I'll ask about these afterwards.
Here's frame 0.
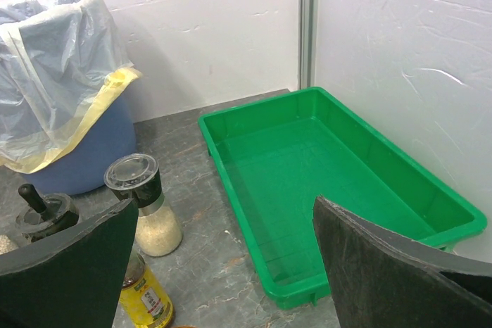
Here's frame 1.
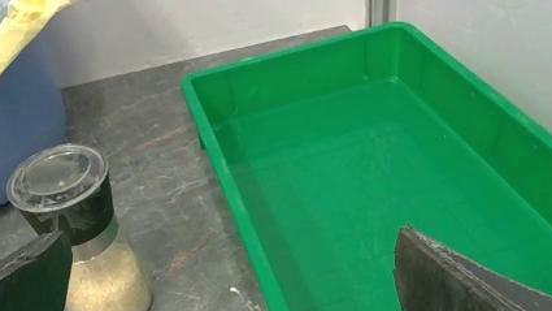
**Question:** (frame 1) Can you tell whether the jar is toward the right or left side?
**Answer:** left

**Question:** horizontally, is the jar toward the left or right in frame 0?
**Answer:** left

